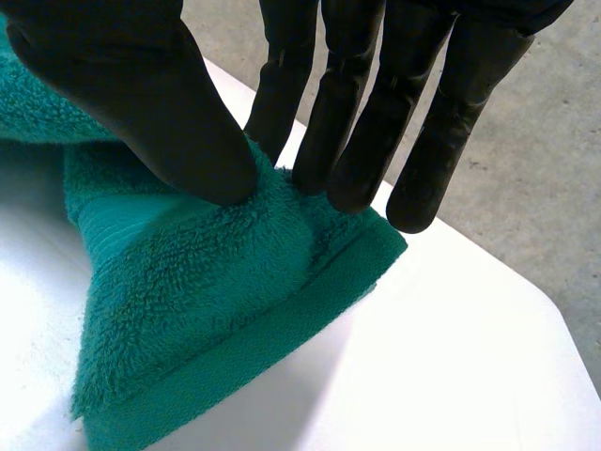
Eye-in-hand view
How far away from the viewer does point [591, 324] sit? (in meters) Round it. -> 0.61 meters
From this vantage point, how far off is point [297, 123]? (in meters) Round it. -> 0.69 meters
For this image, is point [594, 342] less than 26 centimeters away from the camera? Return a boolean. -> false
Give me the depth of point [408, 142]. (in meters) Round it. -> 0.64 meters
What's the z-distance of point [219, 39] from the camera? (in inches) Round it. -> 28 inches
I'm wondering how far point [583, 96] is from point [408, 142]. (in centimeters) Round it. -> 25 centimeters
